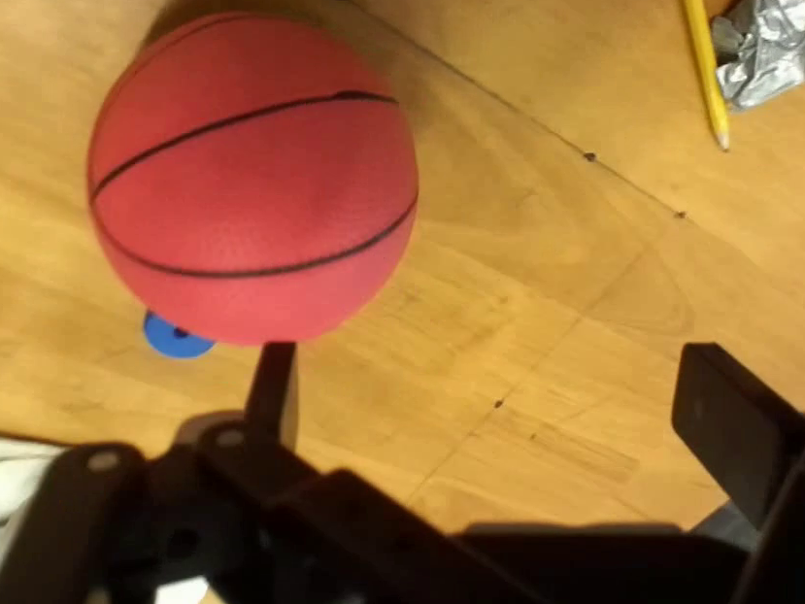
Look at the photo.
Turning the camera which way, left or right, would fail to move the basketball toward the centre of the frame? Right
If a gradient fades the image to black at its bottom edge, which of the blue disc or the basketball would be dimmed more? The blue disc
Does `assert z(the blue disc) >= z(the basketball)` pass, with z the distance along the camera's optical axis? Yes
